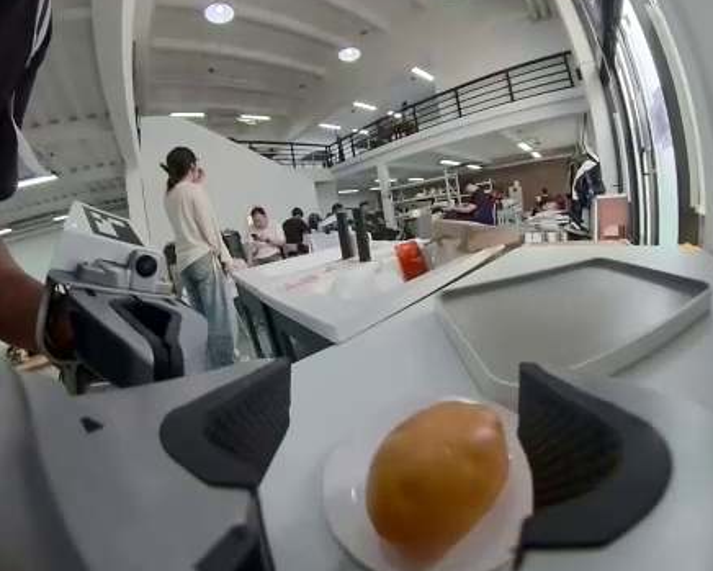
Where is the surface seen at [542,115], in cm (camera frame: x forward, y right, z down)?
(305.8, 338.1, -305.4)

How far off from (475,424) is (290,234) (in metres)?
4.14

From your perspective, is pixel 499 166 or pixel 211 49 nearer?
pixel 211 49

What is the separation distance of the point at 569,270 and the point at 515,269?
0.17m

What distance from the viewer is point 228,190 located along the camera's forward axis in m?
4.32

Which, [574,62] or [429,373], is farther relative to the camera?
[574,62]

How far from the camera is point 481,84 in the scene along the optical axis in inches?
143.20

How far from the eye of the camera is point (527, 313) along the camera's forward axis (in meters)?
0.31

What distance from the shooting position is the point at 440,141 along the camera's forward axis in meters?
4.61

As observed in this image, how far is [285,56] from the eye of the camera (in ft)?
14.45

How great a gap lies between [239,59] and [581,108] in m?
7.42

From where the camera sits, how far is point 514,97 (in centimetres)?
337.9

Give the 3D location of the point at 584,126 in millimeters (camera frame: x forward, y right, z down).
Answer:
(2985, 4509, -3023)

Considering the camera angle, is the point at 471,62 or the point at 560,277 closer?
the point at 560,277

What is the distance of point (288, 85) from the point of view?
18.112 ft

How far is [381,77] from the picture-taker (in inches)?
179.95

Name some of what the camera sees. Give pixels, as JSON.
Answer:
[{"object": "food", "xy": [439, 481]}, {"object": "plate", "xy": [345, 521]}]

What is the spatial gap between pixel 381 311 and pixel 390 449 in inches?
12.47
